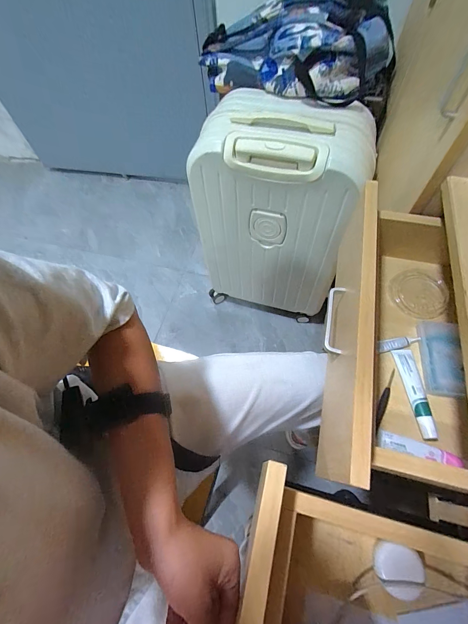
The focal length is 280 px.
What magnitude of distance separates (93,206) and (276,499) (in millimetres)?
1588

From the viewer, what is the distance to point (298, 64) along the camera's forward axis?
0.611 m

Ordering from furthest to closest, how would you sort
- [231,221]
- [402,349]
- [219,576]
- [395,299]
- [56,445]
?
[231,221]
[395,299]
[402,349]
[219,576]
[56,445]

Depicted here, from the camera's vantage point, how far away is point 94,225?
1464 mm

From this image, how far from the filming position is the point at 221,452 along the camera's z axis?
0.461 m

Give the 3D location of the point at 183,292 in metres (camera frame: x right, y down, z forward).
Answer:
(-0.210, -0.080, 1.174)

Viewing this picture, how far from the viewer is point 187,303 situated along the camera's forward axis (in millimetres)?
1156

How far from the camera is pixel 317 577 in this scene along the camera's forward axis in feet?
0.993

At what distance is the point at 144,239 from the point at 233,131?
2.828 feet

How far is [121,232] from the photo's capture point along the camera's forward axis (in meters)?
1.425

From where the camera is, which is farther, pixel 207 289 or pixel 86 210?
pixel 86 210

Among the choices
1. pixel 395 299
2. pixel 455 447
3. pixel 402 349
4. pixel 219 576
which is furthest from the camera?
pixel 395 299

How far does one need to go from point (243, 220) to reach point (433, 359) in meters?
0.531

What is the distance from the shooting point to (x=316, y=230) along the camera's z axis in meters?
0.692

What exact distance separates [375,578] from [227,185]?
2.321 feet

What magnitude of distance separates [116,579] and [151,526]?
69 mm

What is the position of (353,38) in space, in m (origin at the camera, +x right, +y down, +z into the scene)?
(0.242, -0.557, 0.576)

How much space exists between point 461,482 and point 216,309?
94.1 centimetres

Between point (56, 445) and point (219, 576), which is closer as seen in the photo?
point (56, 445)

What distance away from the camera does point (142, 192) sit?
60.88 inches

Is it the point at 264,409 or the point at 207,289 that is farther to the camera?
the point at 207,289

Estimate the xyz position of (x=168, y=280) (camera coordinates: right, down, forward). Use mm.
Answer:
(-279, -134, 1210)

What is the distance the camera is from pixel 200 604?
0.242m
